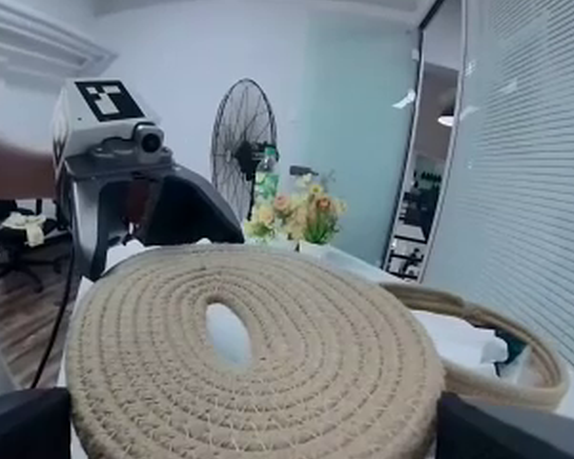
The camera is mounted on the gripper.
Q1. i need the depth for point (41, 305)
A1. 1.47 meters

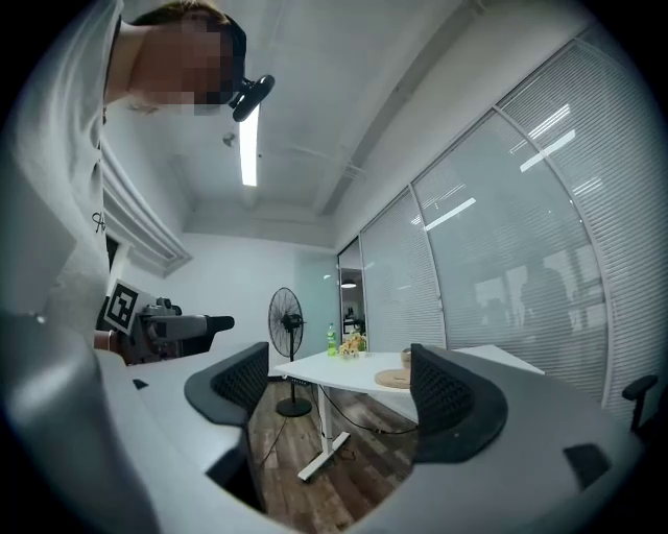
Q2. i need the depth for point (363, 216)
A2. 2.37 meters

